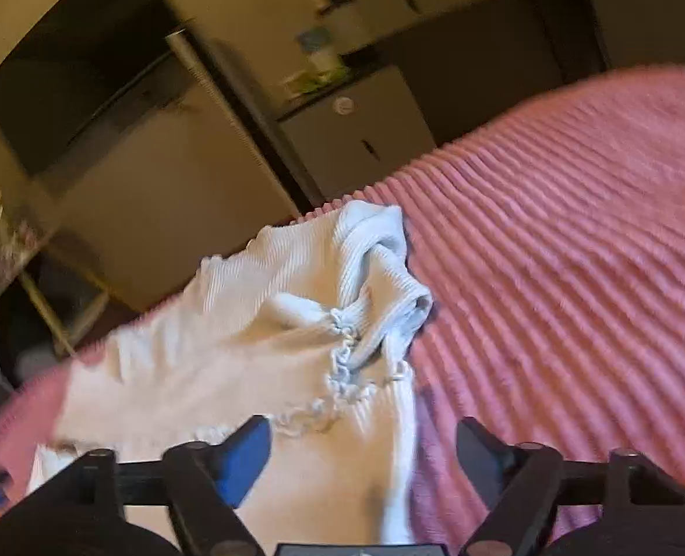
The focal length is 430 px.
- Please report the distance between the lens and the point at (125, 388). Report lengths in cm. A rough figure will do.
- around 40 cm
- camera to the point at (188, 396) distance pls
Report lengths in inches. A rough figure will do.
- around 13 in
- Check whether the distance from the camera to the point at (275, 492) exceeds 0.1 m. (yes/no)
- yes
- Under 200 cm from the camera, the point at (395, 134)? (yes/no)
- yes
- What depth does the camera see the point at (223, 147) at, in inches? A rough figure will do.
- around 68 in
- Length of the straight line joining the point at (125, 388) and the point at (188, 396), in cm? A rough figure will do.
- around 11 cm
